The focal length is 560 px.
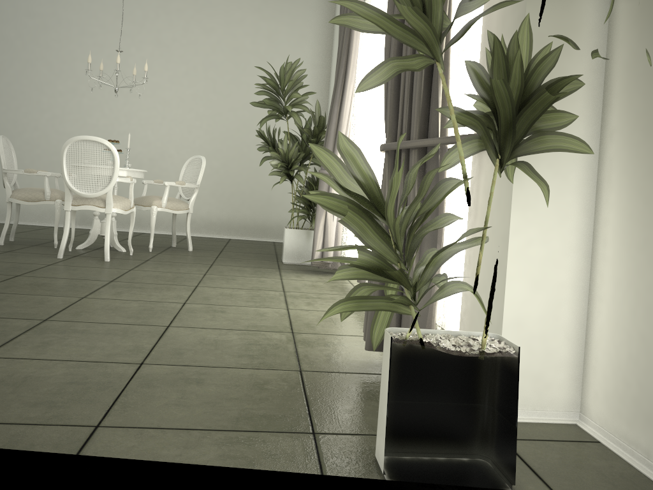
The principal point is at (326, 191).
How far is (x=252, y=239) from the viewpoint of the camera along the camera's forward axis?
26.7 ft

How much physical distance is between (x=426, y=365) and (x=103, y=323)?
181 centimetres

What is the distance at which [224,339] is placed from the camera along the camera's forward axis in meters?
2.63

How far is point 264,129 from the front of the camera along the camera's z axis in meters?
8.18

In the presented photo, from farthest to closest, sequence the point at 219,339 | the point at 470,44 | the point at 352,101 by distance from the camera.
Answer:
1. the point at 352,101
2. the point at 470,44
3. the point at 219,339

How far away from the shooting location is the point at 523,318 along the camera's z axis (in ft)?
6.28

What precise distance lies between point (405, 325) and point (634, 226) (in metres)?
0.93

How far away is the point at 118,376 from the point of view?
2.02 m

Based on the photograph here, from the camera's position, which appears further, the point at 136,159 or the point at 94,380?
the point at 136,159

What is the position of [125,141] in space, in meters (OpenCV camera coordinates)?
(-2.85, -0.70, 7.96)

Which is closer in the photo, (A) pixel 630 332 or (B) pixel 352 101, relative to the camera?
(A) pixel 630 332

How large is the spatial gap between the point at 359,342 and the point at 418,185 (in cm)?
93

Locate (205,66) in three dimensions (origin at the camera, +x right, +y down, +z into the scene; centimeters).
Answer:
(-175, -180, 809)

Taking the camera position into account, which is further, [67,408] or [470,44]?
[470,44]

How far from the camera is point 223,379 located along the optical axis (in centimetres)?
207

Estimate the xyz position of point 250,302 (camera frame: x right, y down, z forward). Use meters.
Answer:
(-0.48, 0.70, 3.54)

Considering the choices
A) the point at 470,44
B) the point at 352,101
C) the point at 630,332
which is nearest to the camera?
the point at 630,332

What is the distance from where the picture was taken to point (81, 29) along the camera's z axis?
25.9ft

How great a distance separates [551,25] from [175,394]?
1784 mm

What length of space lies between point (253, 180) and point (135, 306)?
16.5 ft

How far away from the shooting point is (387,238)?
157 centimetres

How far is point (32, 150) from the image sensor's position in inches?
308

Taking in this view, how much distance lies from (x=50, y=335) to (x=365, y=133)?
2740 millimetres
